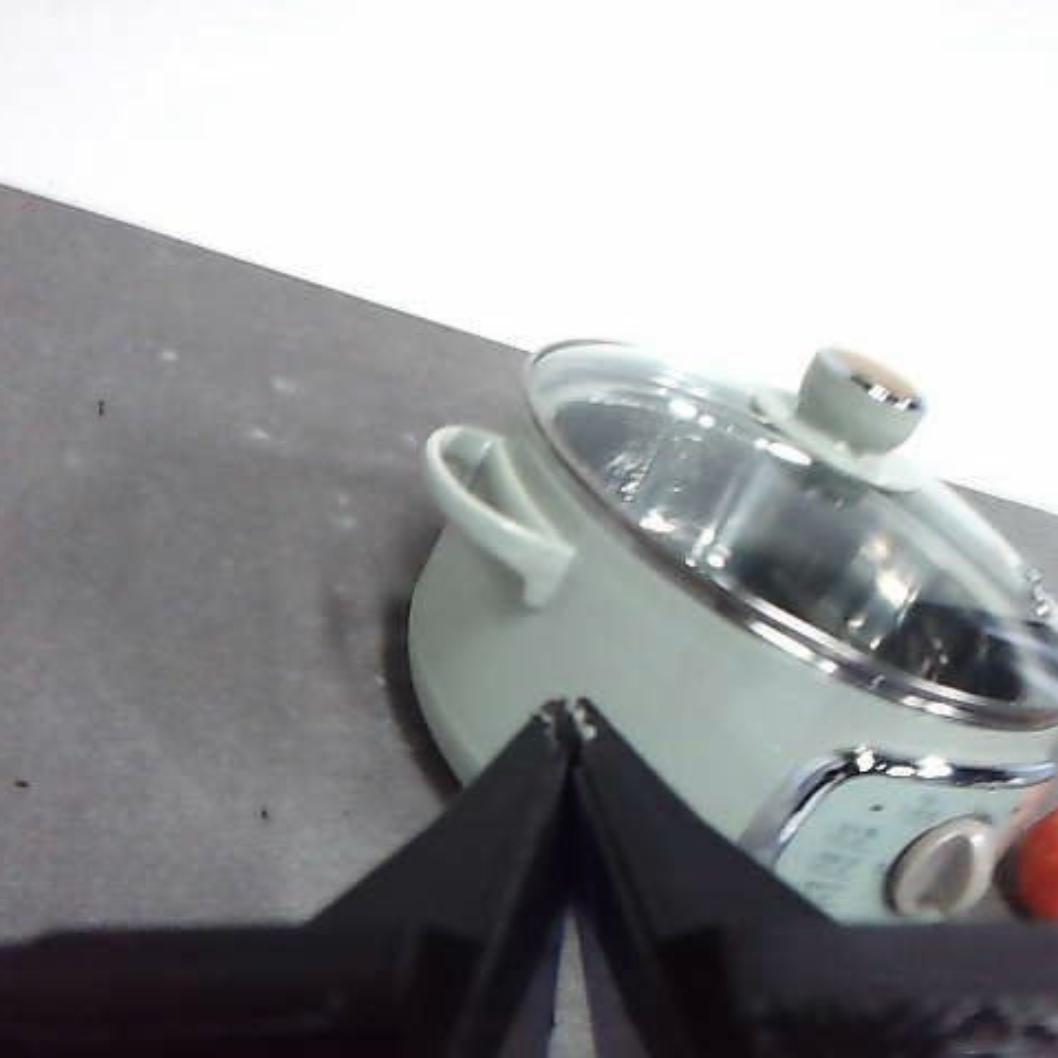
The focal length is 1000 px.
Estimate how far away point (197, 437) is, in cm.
52.4
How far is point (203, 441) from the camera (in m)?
0.522
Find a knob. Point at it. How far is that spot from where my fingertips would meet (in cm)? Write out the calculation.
Where the fingertips would meet: at (566, 732), depth ≈ 13.3 cm
Knob: at (940, 876), depth ≈ 32.2 cm
Forward = object depth − fingertip depth = 32.2 − 13.3 = 18.9 cm
Right of the fingertips ≈ 11.9 cm
Down from the fingertips ≈ 8.4 cm
Straight-line distance = √(forward² + right² + down²) = √(18.9² + 11.9² + 8.4²) = 23.9 cm
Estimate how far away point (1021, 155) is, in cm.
89.4
